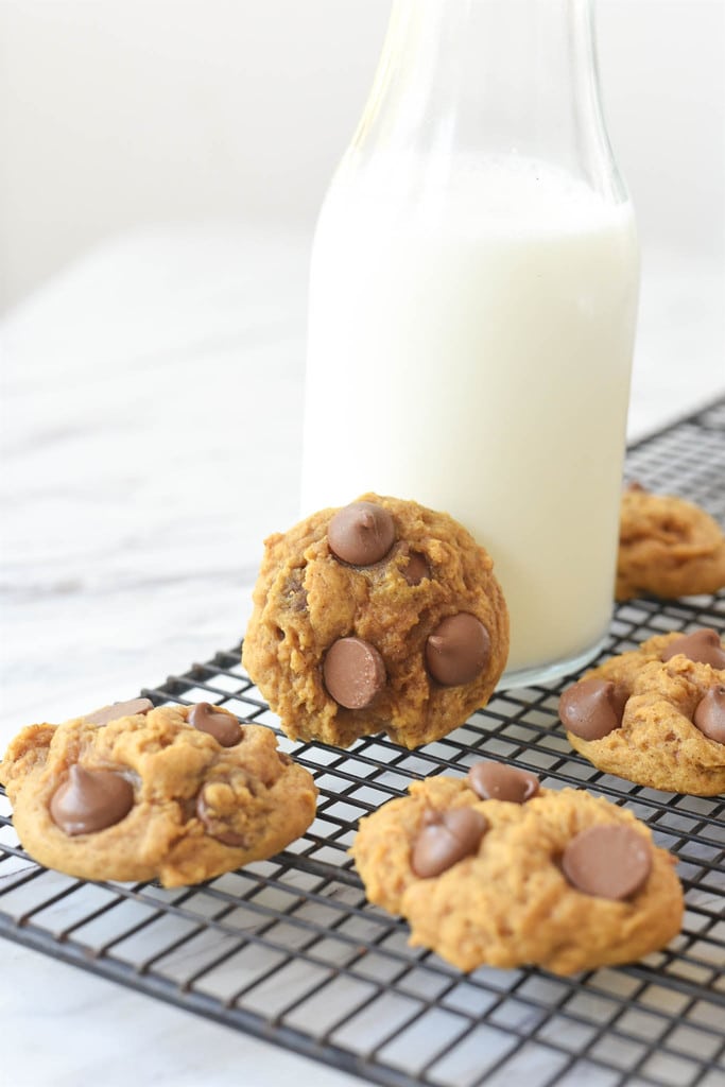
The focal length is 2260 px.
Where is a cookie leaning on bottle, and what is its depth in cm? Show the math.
Position in the image: (375, 624)
Edges: (244, 645), (503, 604)
Span in the image = √((503 - 244)² + (645 - 604)²) = 262 px
Real span ≈ 5.5 cm
Distance from the camera = focal length × real span / span in the image = 2260 × 5.5 / 262 = 47.4 cm
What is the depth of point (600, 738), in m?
0.470
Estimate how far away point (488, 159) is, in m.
0.487
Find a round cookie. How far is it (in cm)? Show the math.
Position in the image: (521, 877)
Edges: (355, 845), (680, 907)
Span in the image = √((680 - 355)² + (907 - 845)²) = 331 px
Real span ≈ 5.8 cm
Distance from the camera = focal length × real span / span in the image = 2260 × 5.8 / 331 = 39.6 cm
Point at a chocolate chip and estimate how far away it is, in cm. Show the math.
Position in the image: (607, 861)
Edges: (562, 862), (651, 860)
Span in the image = √((651 - 562)² + (862 - 860)²) = 89 px
Real span ≈ 1.6 cm
Distance from the camera = focal length × real span / span in the image = 2260 × 1.6 / 89 = 40.6 cm
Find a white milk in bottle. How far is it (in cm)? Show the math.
Position in the image: (485, 379)
Edges: (437, 210), (558, 658)
Span in the image = √((558 - 437)² + (658 - 210)²) = 464 px
Real span ≈ 10.2 cm
Distance from the camera = focal length × real span / span in the image = 2260 × 10.2 / 464 = 49.7 cm
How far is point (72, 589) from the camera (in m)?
0.608
